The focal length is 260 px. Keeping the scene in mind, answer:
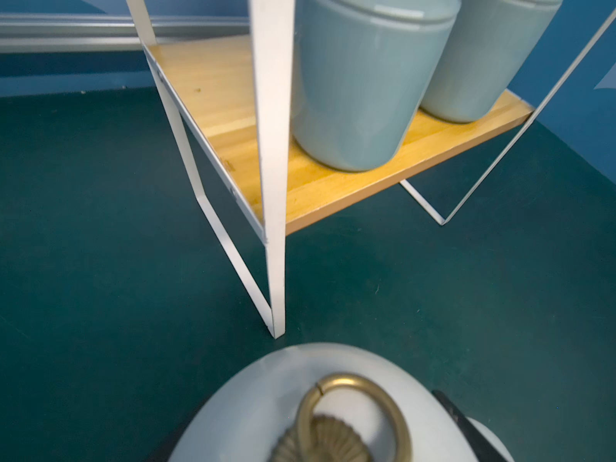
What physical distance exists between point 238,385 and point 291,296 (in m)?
0.217

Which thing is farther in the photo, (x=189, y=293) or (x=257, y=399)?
(x=189, y=293)

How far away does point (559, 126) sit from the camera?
58.6cm

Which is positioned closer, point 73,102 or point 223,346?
point 223,346

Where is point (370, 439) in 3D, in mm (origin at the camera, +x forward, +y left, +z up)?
(54, -14, -44)

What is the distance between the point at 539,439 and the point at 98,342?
1.407 ft

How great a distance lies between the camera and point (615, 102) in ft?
1.642

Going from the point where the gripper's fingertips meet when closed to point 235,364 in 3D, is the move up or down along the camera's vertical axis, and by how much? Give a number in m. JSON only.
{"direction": "down", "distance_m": 0.062}

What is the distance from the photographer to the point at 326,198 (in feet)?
0.499

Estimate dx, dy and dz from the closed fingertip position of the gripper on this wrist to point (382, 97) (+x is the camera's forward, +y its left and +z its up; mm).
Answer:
(32, -30, 115)

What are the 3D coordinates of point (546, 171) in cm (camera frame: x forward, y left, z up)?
(47.1, -45.4, 10.6)

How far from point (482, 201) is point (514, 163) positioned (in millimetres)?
147

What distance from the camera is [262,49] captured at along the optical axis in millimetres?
74

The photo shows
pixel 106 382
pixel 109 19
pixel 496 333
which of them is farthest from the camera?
pixel 109 19

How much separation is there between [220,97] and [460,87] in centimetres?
17.2

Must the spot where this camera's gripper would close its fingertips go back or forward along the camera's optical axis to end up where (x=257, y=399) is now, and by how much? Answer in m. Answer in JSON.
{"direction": "back", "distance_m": 0.028}

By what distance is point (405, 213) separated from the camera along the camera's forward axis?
368mm

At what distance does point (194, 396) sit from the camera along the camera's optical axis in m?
0.224

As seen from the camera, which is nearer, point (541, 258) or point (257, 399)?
point (257, 399)

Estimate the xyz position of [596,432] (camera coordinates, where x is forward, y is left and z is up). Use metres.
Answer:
(0.233, -0.296, -0.192)

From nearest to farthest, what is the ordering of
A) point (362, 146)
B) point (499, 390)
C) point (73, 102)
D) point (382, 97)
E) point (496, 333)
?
point (382, 97)
point (362, 146)
point (499, 390)
point (496, 333)
point (73, 102)

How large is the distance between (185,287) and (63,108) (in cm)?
34.5

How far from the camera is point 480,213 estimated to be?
0.386m

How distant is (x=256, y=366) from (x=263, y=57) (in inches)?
3.19

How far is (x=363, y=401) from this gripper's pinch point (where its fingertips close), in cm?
3.7

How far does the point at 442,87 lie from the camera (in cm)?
19.0

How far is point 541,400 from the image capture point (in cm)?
24.5
